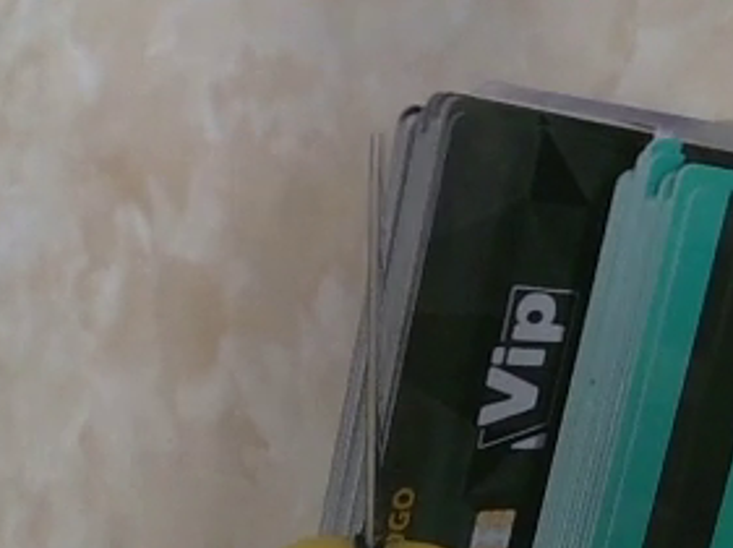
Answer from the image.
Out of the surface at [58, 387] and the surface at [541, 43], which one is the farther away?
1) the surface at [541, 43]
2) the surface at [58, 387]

2) the surface at [58, 387]

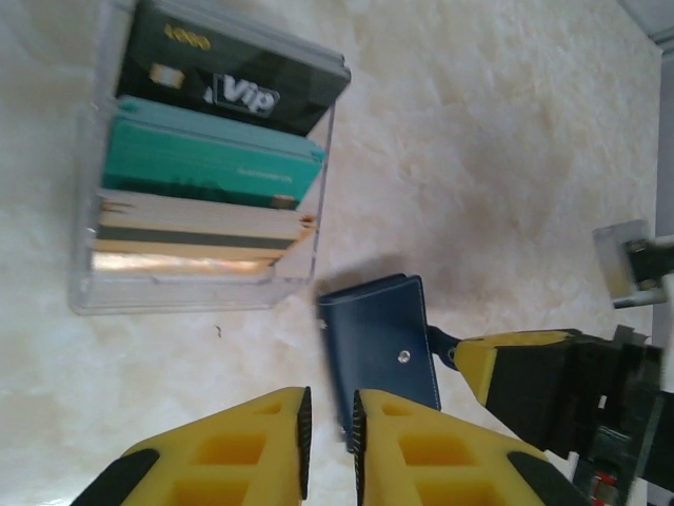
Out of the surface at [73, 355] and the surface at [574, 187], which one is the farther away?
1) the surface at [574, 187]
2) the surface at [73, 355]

1) the surface at [574, 187]

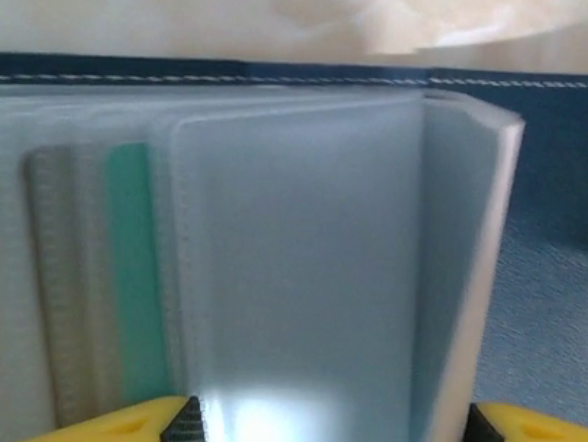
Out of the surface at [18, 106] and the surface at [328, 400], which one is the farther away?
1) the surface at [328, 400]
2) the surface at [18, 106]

1) the surface at [328, 400]

